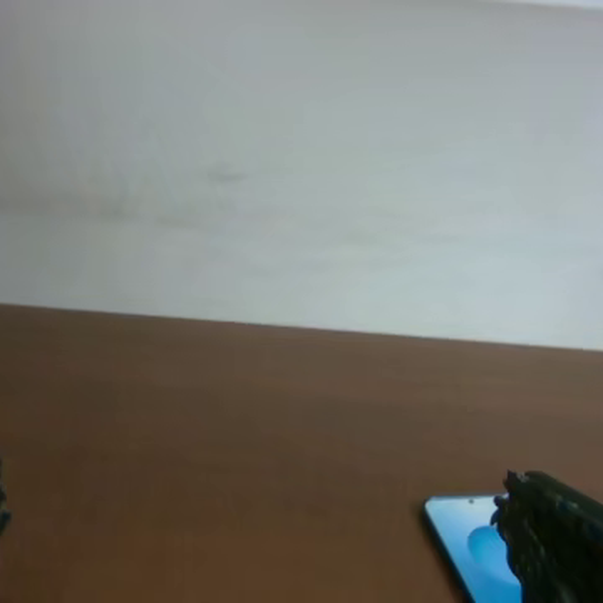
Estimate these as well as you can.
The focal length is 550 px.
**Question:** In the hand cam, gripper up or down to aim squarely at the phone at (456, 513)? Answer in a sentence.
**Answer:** Camera frame says down.

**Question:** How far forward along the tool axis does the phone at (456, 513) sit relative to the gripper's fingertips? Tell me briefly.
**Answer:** Approximately 200 mm.

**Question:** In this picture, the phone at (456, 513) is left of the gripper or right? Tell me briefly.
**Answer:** Right, judging by the image.

